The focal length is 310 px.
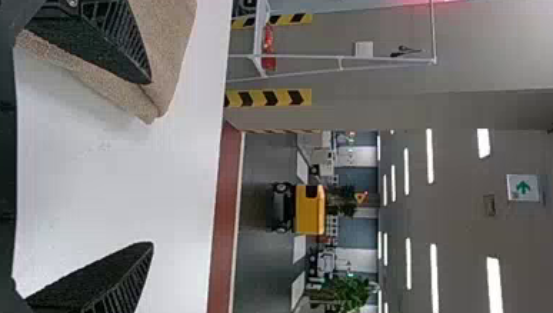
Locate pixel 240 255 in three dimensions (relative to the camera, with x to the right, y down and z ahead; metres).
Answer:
(-0.364, 1.007, 3.146)

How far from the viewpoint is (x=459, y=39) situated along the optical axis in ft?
6.80

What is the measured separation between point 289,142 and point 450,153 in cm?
268.6

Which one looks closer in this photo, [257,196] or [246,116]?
[246,116]

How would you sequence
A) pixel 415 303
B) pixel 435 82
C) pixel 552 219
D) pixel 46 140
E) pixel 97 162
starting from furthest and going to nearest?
pixel 415 303 > pixel 552 219 > pixel 435 82 > pixel 97 162 > pixel 46 140

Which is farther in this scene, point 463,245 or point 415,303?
point 415,303

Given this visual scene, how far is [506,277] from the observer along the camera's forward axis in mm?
3155

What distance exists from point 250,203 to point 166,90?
323.9 centimetres

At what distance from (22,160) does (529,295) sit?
12.391 feet

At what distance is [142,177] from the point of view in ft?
1.23

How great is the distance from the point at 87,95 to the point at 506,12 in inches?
102.08

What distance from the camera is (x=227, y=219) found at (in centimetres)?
282.4

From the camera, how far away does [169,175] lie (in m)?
0.43

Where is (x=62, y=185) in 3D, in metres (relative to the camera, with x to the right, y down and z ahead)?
(-0.185, 0.025, 0.266)

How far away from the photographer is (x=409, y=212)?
309.17 inches

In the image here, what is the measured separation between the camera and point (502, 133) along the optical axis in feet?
10.90

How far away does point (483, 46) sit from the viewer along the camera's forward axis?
202.6 centimetres

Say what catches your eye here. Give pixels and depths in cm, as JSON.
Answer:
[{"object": "towel", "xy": [165, 49], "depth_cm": 34.7}]
